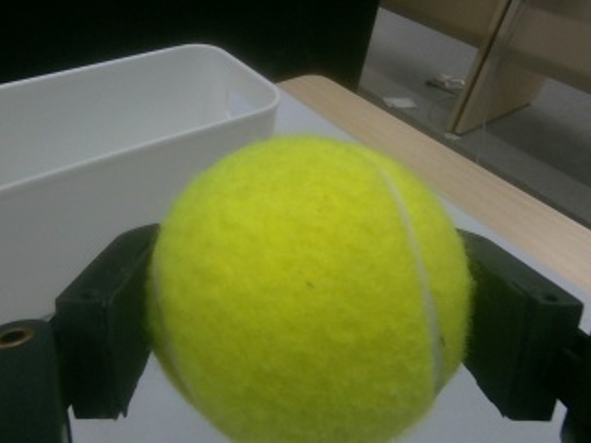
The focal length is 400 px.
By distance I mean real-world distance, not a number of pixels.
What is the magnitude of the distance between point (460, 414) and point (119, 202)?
0.202 metres

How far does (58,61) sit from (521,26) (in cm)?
143.2

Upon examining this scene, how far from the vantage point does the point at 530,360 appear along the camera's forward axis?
7.2cm

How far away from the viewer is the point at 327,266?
0.057 metres

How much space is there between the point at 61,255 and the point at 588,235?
387 mm

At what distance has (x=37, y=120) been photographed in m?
0.226

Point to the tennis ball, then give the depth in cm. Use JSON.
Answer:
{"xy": [305, 298], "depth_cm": 5.6}

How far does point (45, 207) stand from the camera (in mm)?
169

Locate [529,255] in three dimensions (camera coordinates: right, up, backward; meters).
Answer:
(0.164, -0.024, -0.297)

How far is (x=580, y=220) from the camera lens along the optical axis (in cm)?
142.0

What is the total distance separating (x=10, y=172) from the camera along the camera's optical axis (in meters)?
0.231

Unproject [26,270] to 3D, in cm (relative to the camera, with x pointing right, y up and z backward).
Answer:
(-13.1, -2.4, -18.4)

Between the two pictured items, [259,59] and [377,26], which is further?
[377,26]

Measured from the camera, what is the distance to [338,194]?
6.2 centimetres

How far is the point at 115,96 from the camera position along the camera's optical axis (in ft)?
0.819

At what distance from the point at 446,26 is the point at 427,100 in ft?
1.208

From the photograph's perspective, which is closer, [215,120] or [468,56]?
[215,120]

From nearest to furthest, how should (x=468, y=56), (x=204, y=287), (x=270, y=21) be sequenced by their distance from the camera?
(x=204, y=287) < (x=270, y=21) < (x=468, y=56)
